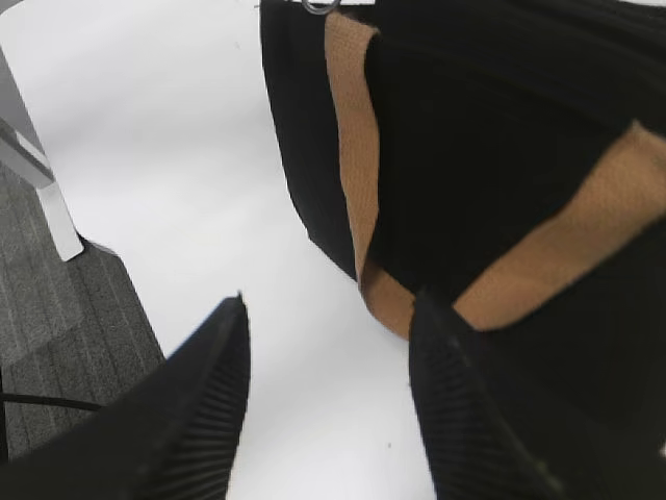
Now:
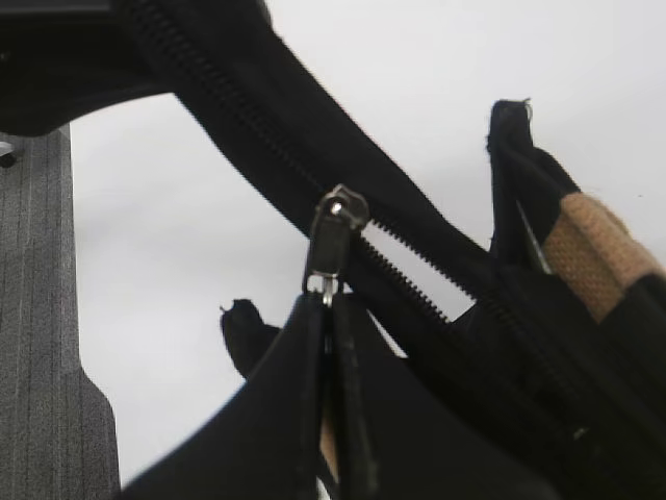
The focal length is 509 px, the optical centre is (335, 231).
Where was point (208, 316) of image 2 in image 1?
[201, 178]
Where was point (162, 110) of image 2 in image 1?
[120, 44]
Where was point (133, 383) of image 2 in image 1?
[146, 236]
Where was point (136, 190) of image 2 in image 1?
[110, 105]
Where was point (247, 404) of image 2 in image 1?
on the gripper
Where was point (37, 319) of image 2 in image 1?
out of view
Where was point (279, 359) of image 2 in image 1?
on the gripper
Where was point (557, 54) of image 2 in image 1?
out of view
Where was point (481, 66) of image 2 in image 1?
out of view
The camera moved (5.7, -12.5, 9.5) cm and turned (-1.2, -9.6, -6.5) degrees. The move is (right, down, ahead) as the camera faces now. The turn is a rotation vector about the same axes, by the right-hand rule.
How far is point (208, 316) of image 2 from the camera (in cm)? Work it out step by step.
Same point in image 1: (201, 178)
Lens distortion: small
Corrected for the turn = (201, 178) rotated by (1.2, 9.6, 6.5) degrees = (296, 159)
Disparity in y = 159 - 316 = -157 px
Pixels from centre = 159 - 231 = -72 px
Depth = (focal length · move down - pixels from centre · move ahead) / disparity = (509 · (-12.5) - (-72) · 9.5) / (-157) = (-6362.5 - (-684)) / (-157) = -5678.5 / (-157) = 36.2 cm
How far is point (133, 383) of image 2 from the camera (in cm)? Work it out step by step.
Same point in image 1: (146, 236)
Lens distortion: small
Corrected for the turn = (146, 236) rotated by (1.2, 9.6, 6.5) degrees = (239, 210)
Disparity in y = 210 - 383 = -173 px
Pixels from centre = 210 - 231 = -21 px
Depth = (focal length · move down - pixels from centre · move ahead) / disparity = (509 · (-12.5) - (-21) · 9.5) / (-173) = (-6362.5 - (-199.5)) / (-173) = -6163 / (-173) = 35.6 cm
